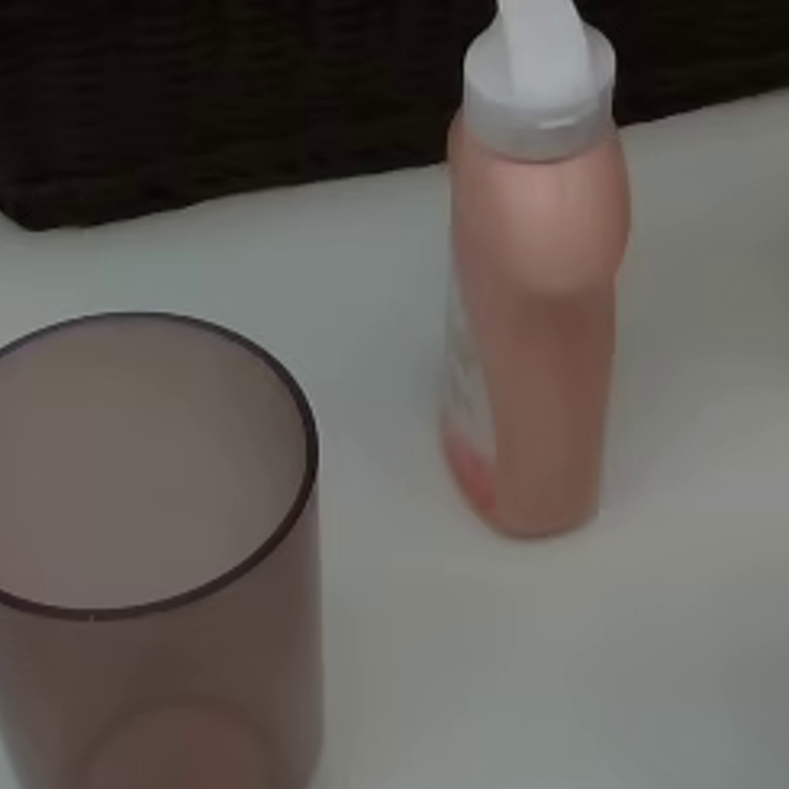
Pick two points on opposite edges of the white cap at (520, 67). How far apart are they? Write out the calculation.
Actual span ~ 2.7 cm
Edges: (465, 67), (613, 67)
Apparent span = 613 - 465 = 148 px
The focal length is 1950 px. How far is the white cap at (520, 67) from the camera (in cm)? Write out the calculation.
Distance from the camera = focal length * actual span / apparent span = 1950 * 2.7 / 148 = 35.6 cm
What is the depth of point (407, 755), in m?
0.425
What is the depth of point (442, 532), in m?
0.460
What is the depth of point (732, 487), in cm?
46.4
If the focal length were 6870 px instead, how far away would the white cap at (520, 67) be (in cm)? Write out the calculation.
Distance from the camera = focal length * actual span / apparent span = 6870 * 2.7 / 148 = 125.3 cm
